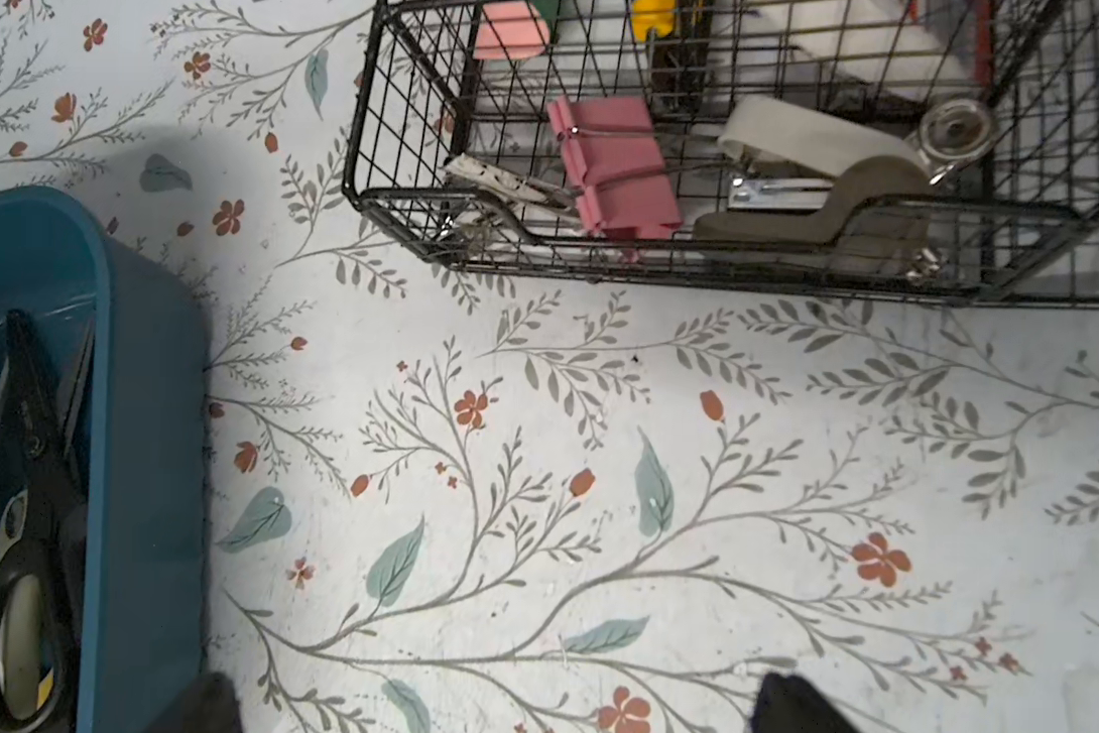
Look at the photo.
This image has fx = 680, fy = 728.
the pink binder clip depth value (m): 0.227
